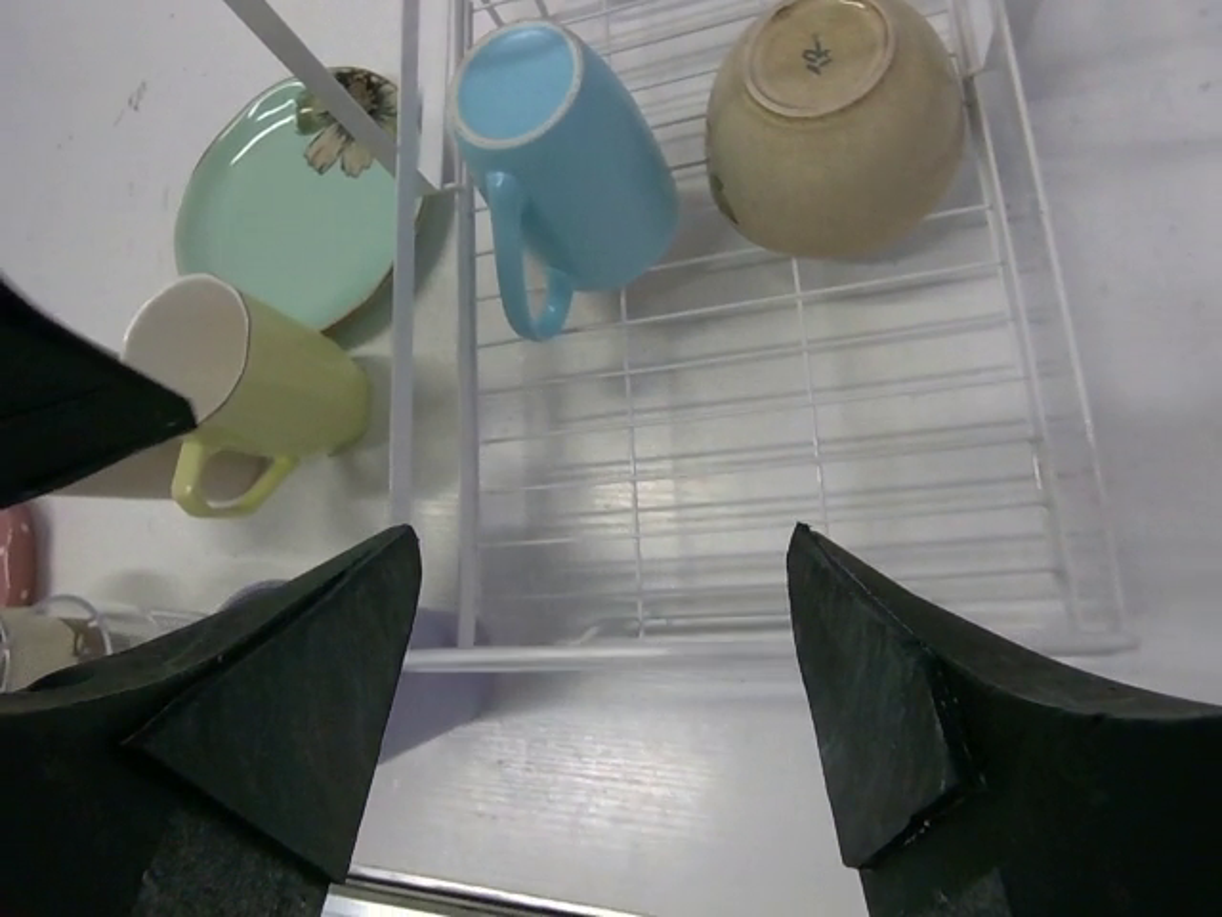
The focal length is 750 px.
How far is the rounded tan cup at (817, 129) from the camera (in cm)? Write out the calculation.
True size ≈ 10.8 cm
Edge pixels: (707, 129), (963, 129)
Size in the image = 963 - 707 = 256 px
Depth = focal length × true size / size in the image = 750 × 10.8 / 256 = 31.6 cm
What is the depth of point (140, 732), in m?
0.07
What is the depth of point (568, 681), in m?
0.39
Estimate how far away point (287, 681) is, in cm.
9.4
